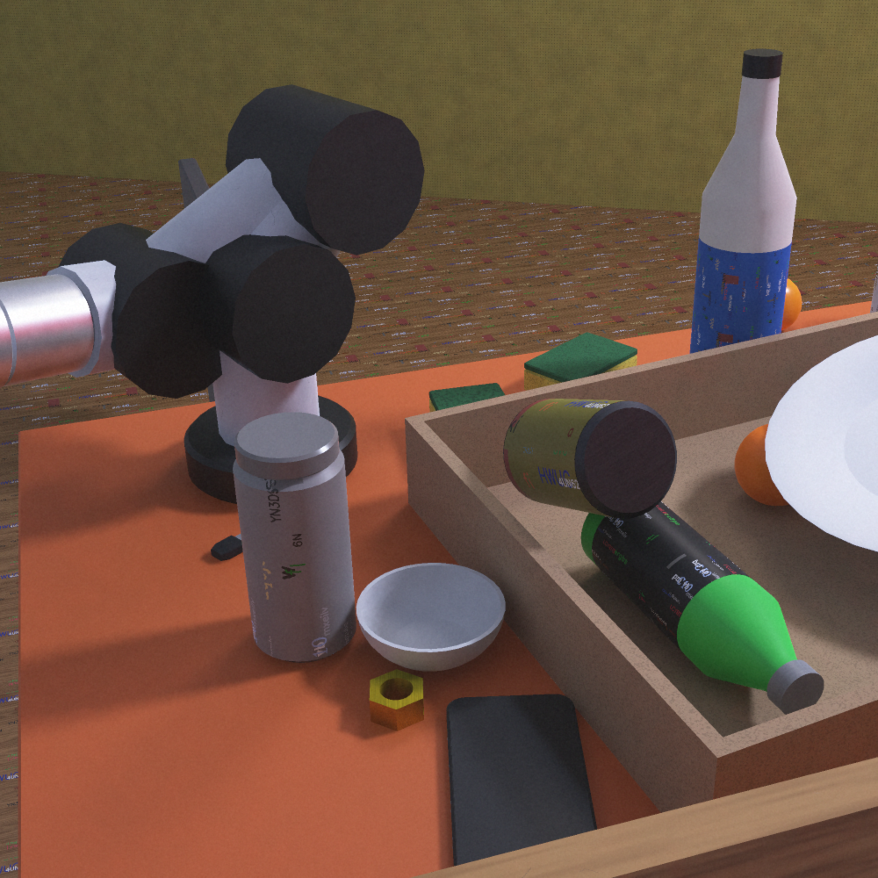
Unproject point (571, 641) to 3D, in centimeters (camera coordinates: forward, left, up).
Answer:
(72.5, -7.9, -12.0)

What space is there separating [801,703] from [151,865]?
0.37m

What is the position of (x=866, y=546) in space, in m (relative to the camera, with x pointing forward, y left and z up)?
(0.791, -0.277, -0.070)

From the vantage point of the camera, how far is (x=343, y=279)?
916 millimetres

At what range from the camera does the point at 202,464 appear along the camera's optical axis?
0.95m

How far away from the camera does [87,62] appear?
4222mm

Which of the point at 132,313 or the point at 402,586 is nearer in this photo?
the point at 402,586

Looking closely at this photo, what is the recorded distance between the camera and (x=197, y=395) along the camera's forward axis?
2.83m

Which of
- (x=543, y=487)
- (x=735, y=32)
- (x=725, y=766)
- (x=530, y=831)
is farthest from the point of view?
(x=735, y=32)

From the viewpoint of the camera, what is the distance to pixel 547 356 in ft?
3.67

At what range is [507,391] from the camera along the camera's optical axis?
1122 millimetres

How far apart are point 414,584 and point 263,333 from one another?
0.22 meters

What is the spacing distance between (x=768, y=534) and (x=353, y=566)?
0.30 metres

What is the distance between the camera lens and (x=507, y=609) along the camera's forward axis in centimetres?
81.0

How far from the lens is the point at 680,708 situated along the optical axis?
62.7cm

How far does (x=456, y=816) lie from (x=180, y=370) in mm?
418

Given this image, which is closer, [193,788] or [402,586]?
[193,788]
